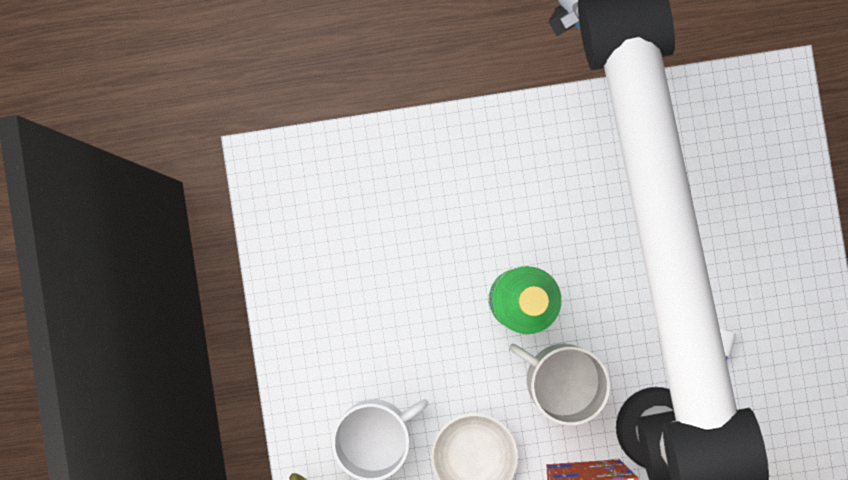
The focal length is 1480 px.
> Is the bowl at pixel (474, 450) further away from the camera than the bottle at pixel (525, 299)? (yes/no)
yes
> How far away from the viewer does the mug at pixel (373, 438) sit?
6.0 feet
> How much further from the camera does the spot at (205, 48) appear to be than the spot at (649, 25)?
3.2 feet
> Is the distance from the camera to the spot at (676, 1) greater than the distance to the spot at (489, 416)? (yes/no)
yes
> How far away does the spot at (587, 39) sit from the point where this was shot?
4.9 feet
